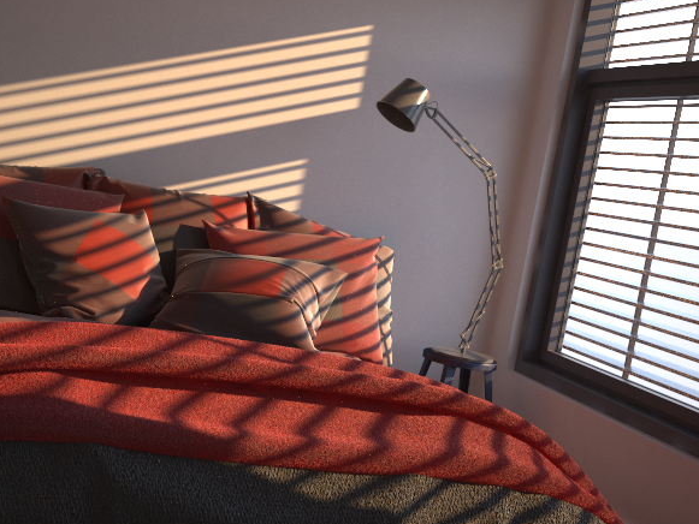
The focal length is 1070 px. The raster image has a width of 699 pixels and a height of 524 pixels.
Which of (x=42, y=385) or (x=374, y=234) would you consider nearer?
(x=42, y=385)

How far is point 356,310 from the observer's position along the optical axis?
13.5 feet

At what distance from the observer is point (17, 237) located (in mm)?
3732

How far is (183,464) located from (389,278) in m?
2.32

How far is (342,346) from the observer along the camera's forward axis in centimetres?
405

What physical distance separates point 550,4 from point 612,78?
0.60 m

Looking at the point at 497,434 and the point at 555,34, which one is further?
the point at 555,34

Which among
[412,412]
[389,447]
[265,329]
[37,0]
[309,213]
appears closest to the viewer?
[389,447]

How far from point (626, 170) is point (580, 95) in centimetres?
49

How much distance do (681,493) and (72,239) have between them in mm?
2304

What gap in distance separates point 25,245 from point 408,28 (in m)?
2.07

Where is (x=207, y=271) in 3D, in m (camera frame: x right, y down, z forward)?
(-0.51, 0.03, 3.86)

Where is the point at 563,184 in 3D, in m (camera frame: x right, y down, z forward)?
(1.00, -0.36, 4.93)

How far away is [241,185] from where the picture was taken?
4714mm

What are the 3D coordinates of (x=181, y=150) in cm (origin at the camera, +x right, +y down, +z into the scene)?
(-72, -48, 461)

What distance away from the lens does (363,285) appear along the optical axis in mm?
4226

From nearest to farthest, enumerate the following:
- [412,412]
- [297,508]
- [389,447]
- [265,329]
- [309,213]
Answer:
[297,508] < [389,447] < [412,412] < [265,329] < [309,213]

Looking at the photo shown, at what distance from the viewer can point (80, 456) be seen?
238cm

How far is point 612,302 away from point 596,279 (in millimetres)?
184

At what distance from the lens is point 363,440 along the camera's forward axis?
271cm

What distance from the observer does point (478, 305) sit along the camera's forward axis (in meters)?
4.70

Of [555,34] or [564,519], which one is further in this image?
[555,34]

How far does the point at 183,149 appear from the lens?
4619 mm
